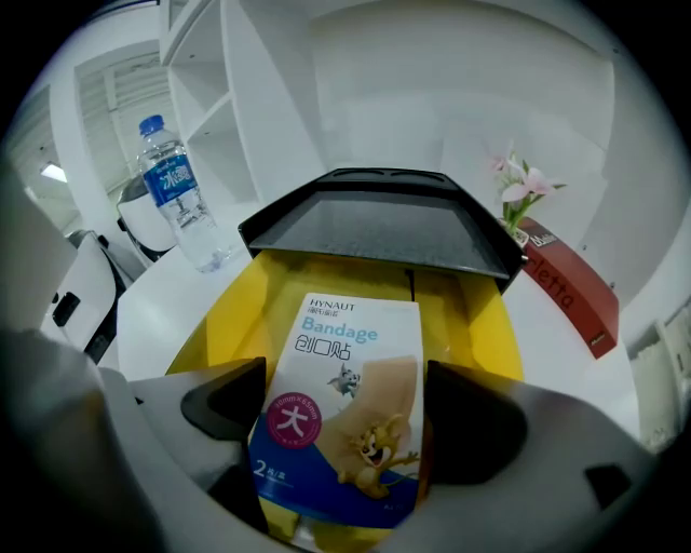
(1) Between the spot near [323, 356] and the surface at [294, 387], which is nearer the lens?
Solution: The surface at [294, 387].
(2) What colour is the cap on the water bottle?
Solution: Blue
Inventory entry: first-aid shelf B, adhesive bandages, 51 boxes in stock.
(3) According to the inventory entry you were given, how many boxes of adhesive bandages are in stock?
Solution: 51 boxes
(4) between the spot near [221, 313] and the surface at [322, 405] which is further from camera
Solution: The spot near [221, 313].
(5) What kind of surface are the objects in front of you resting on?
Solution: They are resting on a white tabletop.
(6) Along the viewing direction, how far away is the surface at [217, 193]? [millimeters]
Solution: 375 mm.
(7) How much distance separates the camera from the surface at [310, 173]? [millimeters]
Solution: 340 mm.
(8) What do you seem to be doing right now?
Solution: I seem to be putting a box of bandages into an open container or taking it out.
